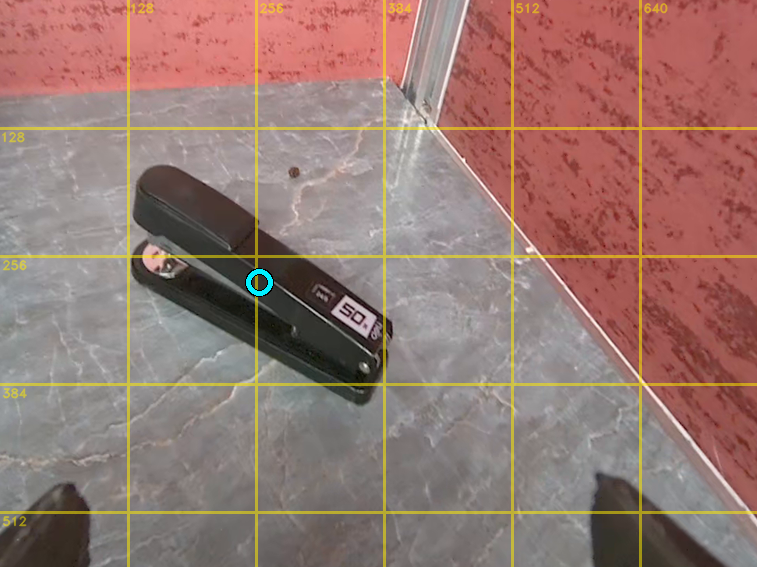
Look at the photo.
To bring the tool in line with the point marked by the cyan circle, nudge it left.
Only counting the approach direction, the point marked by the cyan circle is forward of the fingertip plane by 15.0 cm.
